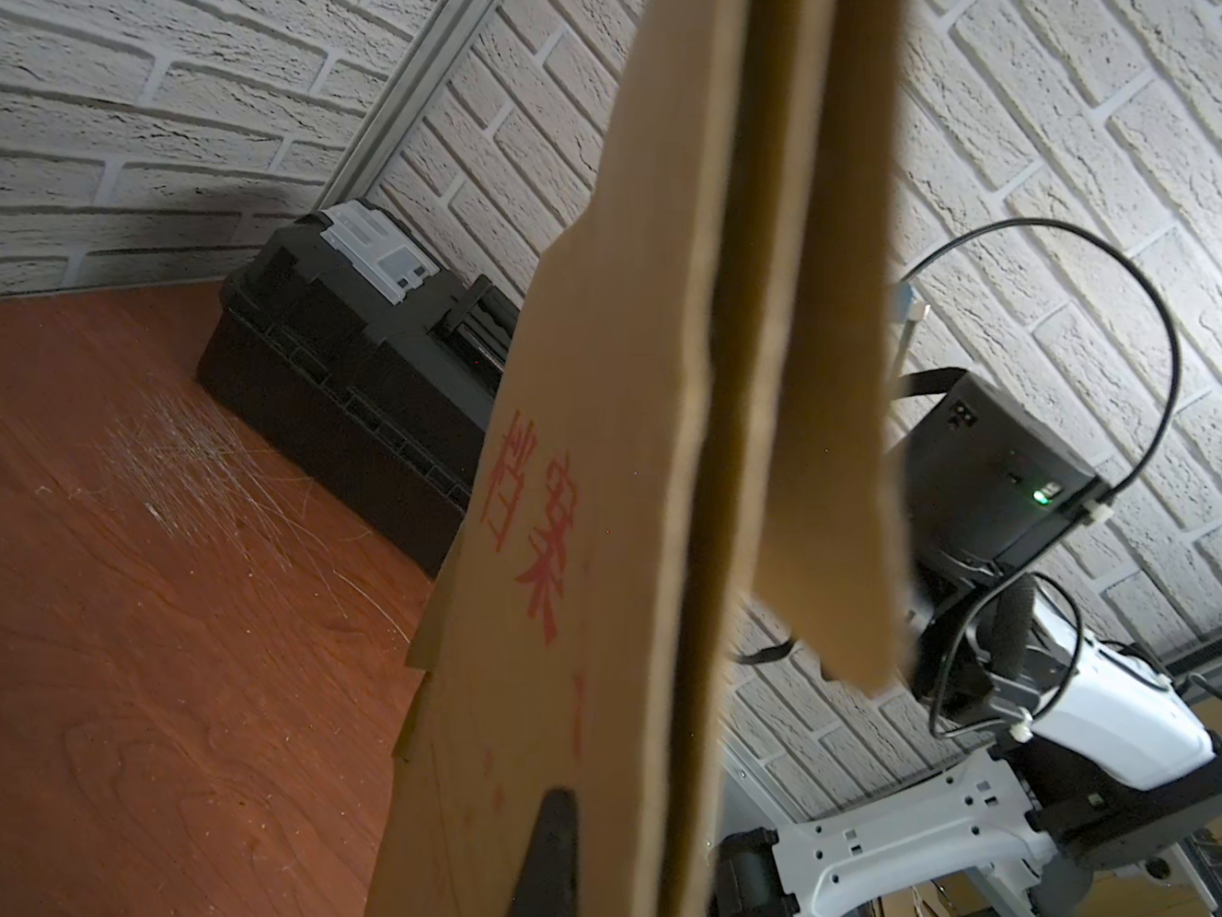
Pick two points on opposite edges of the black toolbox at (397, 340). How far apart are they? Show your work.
Real span ≈ 23.4 cm
Edges: (299, 465), (452, 273)
Span in pixels = √((452 - 299)² + (465 - 273)²) = 246 px
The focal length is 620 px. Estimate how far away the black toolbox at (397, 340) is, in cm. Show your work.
Depth = focal length · real span / span in pixels = 620 · 23.4 / 246 = 59.0 cm
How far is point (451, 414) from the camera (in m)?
0.550
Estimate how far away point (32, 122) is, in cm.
42.7
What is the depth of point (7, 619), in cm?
36.8
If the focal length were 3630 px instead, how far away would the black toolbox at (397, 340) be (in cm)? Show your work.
Depth = focal length · real span / span in pixels = 3630 · 23.4 / 246 = 345.3 cm
